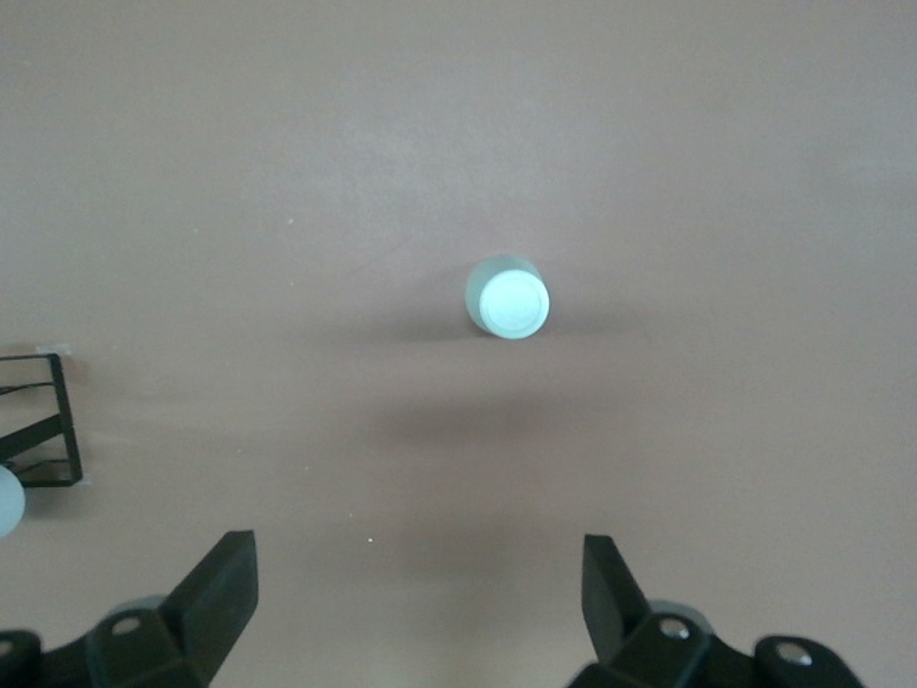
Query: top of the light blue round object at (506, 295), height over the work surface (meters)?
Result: It reaches 0.086m.
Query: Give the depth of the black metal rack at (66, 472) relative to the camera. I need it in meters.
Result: The depth is 0.546m.
